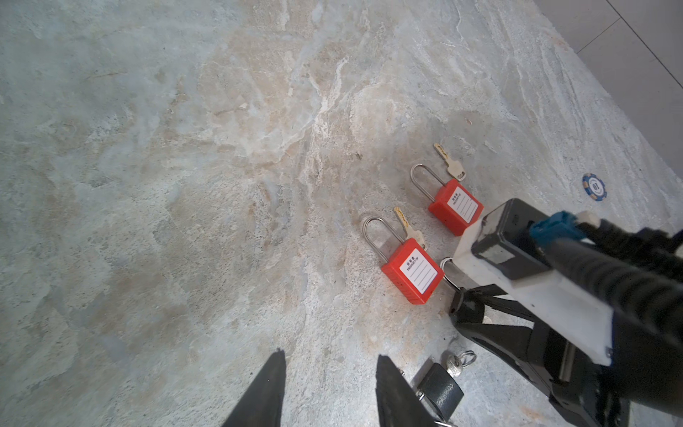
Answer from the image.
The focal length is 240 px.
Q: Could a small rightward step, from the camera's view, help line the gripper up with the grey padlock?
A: yes
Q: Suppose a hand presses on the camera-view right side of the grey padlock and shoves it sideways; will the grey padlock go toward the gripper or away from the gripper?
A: toward the gripper
